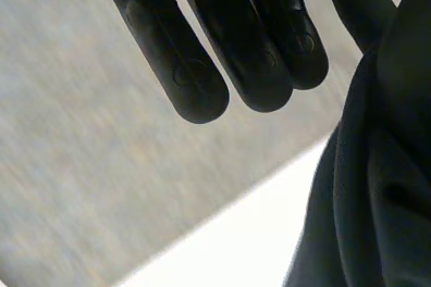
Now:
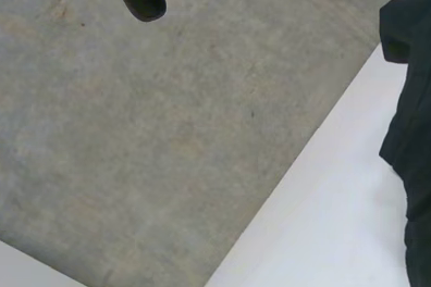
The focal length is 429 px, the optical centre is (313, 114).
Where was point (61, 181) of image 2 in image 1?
out of view
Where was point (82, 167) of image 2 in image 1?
[23, 136]
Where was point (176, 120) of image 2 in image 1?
[140, 121]
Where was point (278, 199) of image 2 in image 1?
[211, 232]
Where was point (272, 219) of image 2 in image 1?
[200, 252]
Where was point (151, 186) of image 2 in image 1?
[89, 177]
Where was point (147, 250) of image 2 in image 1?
[59, 239]
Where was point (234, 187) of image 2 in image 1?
[172, 204]
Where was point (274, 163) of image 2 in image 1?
[220, 194]
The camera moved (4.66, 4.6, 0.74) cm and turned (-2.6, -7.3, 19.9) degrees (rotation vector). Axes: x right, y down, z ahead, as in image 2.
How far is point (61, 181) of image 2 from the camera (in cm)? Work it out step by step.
Match in image 1: out of view, so can't triangulate
Estimated depth: about 62.5 cm
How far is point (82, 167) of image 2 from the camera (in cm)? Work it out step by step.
Match in image 1: (23, 136)
Lens distortion: small
Corrected for the turn = (23, 136) rotated by (2.6, 7.3, -19.9) degrees = (116, 197)
Parallax in x = 116 - 82 = 34 px
Pixels from centre = 116 - 313 = -197 px
Depth = (focal length * move right - pixels from centre * move ahead) / parallax = (429 * 4.66 - (-197) * 0.74) / 34 = (1999.14 - (-145.78)) / 34 = 2144.92 / 34 = 63.1 cm
